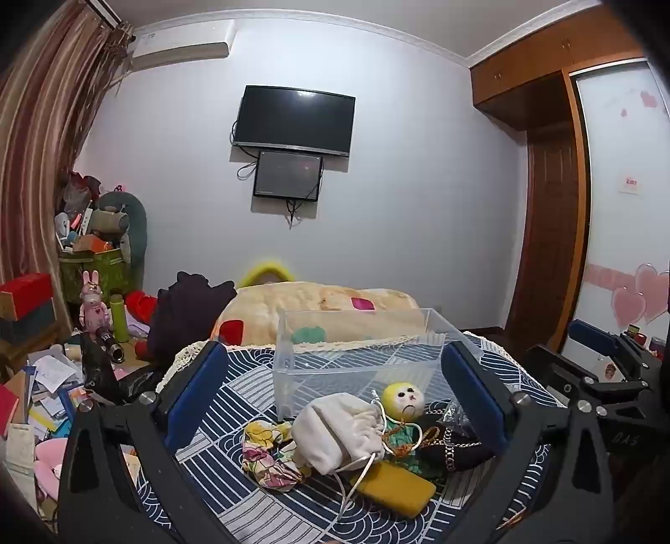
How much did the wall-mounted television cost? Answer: The photo doesn't show what the television cost, so I can't tell.
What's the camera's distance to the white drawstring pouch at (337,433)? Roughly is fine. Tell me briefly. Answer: I'd say 0.17 m.
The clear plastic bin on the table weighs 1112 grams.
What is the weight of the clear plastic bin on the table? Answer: 1112 grams
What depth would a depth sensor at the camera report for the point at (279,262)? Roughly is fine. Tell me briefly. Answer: I'd say 1.64 m.
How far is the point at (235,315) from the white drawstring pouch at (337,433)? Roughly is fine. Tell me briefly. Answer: Straight line: 0.62 m.
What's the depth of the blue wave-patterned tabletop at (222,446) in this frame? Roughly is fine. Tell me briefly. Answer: About 0.20 m from the camera.
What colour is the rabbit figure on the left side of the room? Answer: The rabbit figure is pink.
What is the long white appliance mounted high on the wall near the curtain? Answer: It is an air conditioner.
